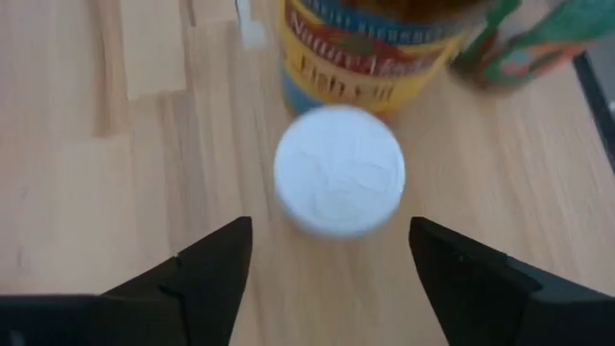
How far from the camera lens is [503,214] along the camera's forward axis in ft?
0.55

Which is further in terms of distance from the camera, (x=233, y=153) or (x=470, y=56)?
(x=233, y=153)

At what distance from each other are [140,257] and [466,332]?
0.19m

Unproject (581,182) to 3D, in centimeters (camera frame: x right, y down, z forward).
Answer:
(15.5, 0.4, 17.3)

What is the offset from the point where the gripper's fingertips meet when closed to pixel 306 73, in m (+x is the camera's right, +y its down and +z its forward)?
(-0.011, -0.057, 0.010)

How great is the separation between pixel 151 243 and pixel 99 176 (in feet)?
0.19

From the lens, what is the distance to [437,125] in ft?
0.58

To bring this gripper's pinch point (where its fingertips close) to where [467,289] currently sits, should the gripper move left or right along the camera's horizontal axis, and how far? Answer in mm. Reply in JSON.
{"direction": "right", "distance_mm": 29}

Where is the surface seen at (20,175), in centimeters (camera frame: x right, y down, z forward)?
(-18.9, 0.0, 20.5)

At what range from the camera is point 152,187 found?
0.21 meters

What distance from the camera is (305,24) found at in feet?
0.31

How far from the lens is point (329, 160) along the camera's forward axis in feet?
0.29

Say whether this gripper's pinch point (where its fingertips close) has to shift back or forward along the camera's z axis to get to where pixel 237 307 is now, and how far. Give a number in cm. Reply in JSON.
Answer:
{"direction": "back", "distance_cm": 1.8}

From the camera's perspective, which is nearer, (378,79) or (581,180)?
(378,79)

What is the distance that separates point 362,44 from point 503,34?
9.7 centimetres

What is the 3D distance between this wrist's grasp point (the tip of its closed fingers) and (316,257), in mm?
55

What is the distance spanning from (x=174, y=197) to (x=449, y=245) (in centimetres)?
17.7

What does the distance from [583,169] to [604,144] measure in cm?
2.2

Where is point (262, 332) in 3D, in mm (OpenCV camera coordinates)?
(-27, 97, 192)

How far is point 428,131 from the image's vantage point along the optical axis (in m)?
0.18

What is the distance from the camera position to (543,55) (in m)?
0.14

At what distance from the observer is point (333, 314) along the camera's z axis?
0.15m

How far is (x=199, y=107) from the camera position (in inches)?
8.72

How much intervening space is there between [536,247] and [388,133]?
5.18 inches

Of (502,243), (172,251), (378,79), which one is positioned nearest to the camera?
(378,79)

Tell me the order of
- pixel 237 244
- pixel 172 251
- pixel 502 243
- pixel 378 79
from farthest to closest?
pixel 172 251, pixel 502 243, pixel 378 79, pixel 237 244

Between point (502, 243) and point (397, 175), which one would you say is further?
point (502, 243)
